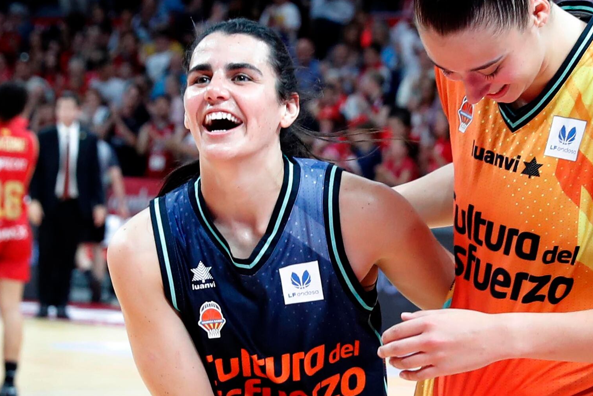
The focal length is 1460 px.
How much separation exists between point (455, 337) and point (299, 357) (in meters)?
0.63

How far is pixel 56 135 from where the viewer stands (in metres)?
13.7

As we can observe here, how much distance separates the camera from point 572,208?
2.66m

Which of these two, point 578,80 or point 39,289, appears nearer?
point 578,80

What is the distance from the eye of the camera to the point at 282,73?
10.0 ft

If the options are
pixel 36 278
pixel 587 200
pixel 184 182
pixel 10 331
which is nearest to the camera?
pixel 587 200

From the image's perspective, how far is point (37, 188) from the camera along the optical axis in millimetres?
13953

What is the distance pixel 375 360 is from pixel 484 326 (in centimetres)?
70

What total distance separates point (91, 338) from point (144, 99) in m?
5.30

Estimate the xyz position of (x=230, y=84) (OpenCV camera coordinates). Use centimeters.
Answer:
(-13, -22, 292)

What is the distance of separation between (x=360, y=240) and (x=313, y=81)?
460 mm

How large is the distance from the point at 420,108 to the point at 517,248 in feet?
38.7

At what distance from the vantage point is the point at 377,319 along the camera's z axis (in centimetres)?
307

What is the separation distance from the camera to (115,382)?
1020cm

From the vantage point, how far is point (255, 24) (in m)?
3.08

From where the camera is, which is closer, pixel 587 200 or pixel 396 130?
pixel 587 200

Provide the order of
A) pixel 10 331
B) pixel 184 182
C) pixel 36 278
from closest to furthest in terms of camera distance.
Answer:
1. pixel 184 182
2. pixel 10 331
3. pixel 36 278

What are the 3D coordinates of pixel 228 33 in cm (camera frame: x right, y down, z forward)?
(-14, -33, 301)

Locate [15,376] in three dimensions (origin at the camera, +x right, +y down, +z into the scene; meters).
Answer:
(-1.80, 1.15, 9.52)

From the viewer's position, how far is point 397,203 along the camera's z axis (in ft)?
9.65

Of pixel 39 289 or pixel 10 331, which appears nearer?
pixel 10 331

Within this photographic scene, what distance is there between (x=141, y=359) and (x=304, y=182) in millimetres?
491

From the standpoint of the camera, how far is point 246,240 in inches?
118
